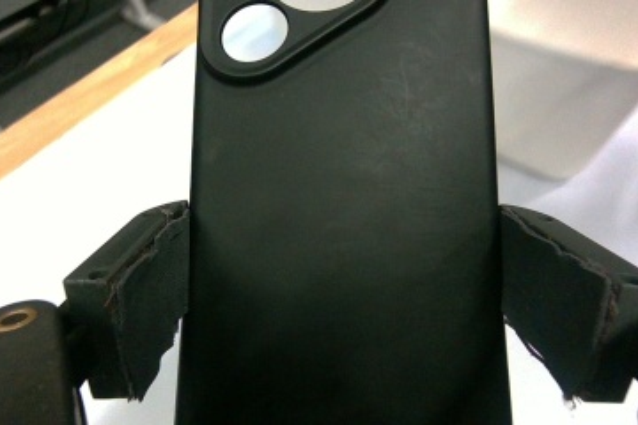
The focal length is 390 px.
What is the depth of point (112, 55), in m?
1.570
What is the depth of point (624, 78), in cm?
18.6
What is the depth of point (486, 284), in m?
0.093
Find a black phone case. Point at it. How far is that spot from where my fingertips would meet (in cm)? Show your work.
Where the fingertips would meet: at (337, 238), depth ≈ 11.4 cm
Black phone case: at (342, 323), depth ≈ 9.4 cm
Ahead = object depth − fingertip depth = 9.4 − 11.4 = -2.0 cm
Right of the fingertips ≈ 0.0 cm
Down from the fingertips ≈ 2.0 cm
Distance = √(ahead² + right² + down²) = √((-2.0)² + 0.0² + 2.0²) = 2.8 cm
